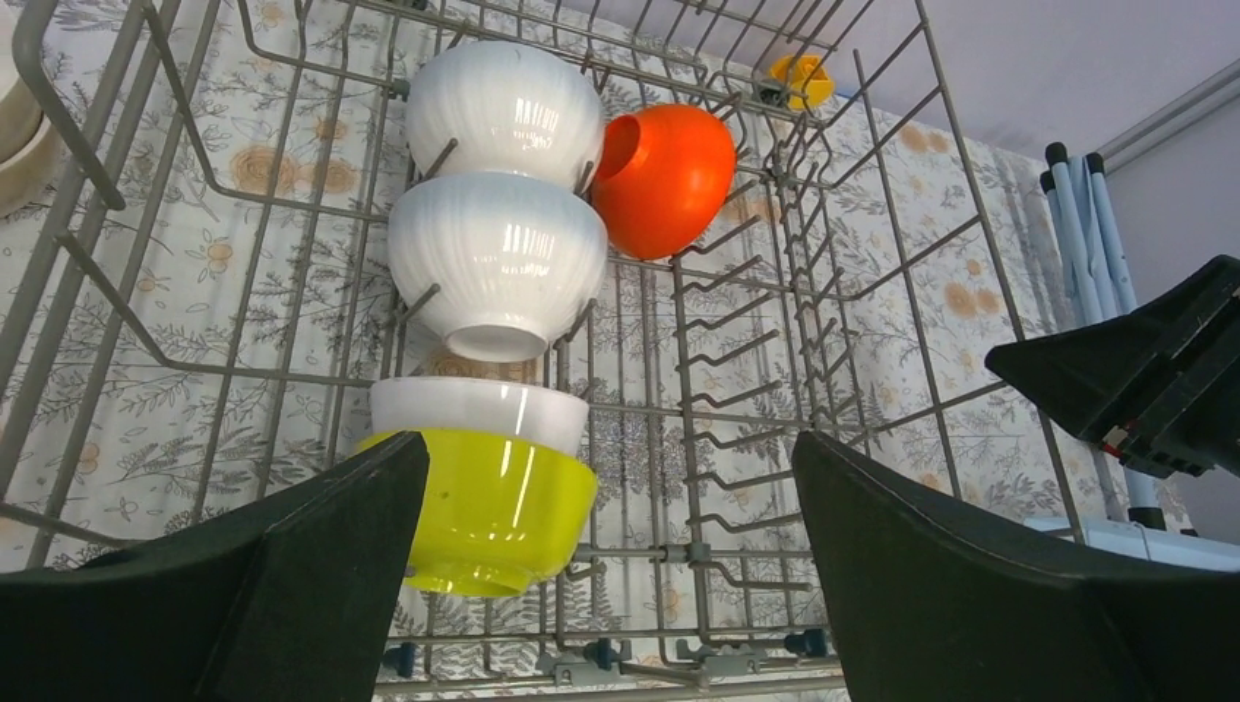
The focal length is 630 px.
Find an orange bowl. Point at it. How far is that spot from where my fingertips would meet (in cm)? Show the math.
Where the fingertips would meet: pixel (613, 437), depth ≈ 14.9 cm
Orange bowl: pixel (668, 152), depth ≈ 39.4 cm
Ahead = object depth − fingertip depth = 39.4 − 14.9 = 24.5 cm
Right of the fingertips ≈ 3.1 cm
Down from the fingertips ≈ -14.7 cm
Straight-line distance = √(ahead² + right² + down²) = √(24.5² + 3.1² + (-14.7)²) = 28.7 cm
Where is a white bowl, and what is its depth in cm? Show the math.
Position in the image: (502, 95)
Edges: (409, 100), (604, 122)
Apparent size = √((604 − 409)² + (122 − 100)²) = 196 px
Physical size ≈ 10.6 cm
Depth = focal length × physical size ÷ apparent size = 630 × 10.6 ÷ 196 = 34.1 cm
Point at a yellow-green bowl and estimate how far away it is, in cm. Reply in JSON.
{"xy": [509, 490], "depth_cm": 25.5}
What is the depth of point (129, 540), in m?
0.308
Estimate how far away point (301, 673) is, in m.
0.090
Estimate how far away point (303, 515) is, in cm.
9.1
